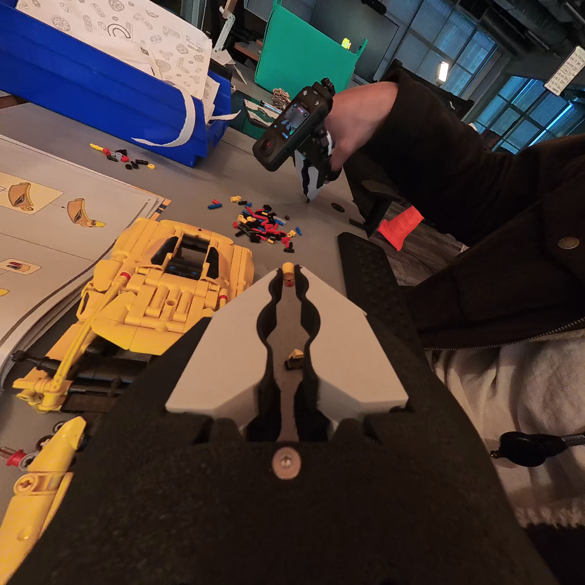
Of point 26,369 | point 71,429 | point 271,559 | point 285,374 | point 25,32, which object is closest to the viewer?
point 271,559

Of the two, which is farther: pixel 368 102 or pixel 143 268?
pixel 368 102

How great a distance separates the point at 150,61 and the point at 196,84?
68 millimetres

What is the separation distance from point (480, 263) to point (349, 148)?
0.805ft

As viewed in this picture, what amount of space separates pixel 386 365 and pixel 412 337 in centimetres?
28.1

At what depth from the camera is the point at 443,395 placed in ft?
0.22

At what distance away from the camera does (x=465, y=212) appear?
0.39 m

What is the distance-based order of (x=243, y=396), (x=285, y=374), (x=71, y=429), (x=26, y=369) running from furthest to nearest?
(x=285, y=374) → (x=26, y=369) → (x=71, y=429) → (x=243, y=396)

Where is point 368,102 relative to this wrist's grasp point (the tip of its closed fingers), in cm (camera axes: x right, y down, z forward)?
(10.3, -24.3, 18.0)

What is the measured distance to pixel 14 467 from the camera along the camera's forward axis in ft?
0.44

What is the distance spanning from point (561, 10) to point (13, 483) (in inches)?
277.50

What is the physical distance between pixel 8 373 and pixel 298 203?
44.9 cm

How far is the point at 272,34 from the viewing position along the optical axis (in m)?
0.99

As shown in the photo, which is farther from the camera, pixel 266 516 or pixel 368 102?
pixel 368 102

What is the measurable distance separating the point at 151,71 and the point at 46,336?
406 mm

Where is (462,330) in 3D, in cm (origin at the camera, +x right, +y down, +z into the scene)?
(21.9, 4.9, 31.7)

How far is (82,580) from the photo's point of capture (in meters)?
0.04

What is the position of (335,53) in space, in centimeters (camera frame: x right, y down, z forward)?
(17.7, -97.6, 100.1)

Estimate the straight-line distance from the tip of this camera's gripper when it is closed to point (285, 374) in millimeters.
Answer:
126

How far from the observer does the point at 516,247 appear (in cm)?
29.0

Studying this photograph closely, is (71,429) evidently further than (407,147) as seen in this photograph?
No

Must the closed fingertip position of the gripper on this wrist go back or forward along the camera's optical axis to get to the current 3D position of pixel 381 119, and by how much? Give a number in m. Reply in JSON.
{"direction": "forward", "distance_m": 0.190}

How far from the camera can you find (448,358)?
0.37 m

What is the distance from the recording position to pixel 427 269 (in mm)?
2480

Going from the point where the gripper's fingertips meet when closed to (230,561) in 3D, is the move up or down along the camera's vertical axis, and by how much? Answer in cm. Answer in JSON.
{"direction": "down", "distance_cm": 5.6}

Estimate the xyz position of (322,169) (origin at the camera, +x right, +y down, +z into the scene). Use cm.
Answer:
(4.7, -19.3, 38.7)

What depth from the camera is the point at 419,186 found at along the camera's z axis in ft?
1.28
